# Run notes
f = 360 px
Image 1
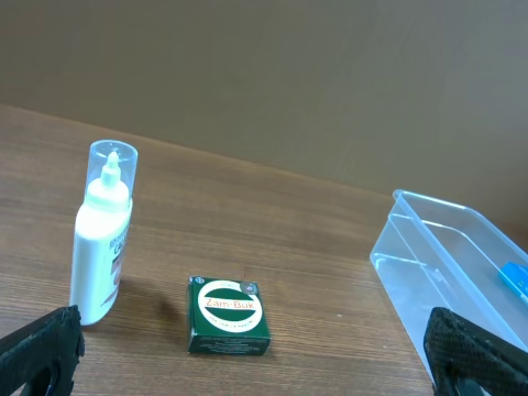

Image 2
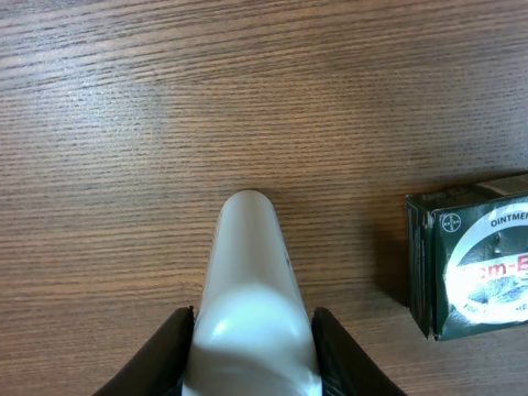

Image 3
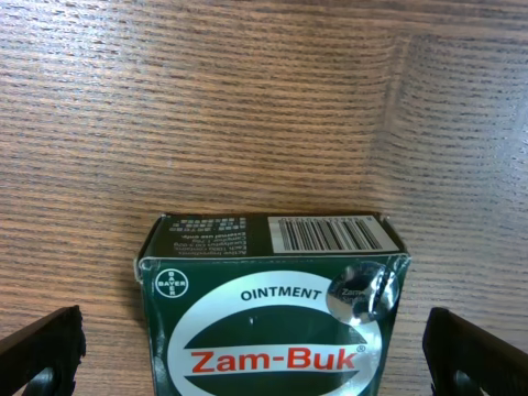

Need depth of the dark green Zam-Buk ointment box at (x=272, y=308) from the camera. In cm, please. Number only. 8.7
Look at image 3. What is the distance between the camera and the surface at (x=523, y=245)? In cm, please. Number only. 11.6
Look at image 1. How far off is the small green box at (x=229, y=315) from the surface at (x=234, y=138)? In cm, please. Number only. 38.2
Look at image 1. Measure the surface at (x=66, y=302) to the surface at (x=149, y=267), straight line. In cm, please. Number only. 8.1
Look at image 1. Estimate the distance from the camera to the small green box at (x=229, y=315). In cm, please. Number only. 28.9
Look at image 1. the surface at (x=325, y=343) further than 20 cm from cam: Yes
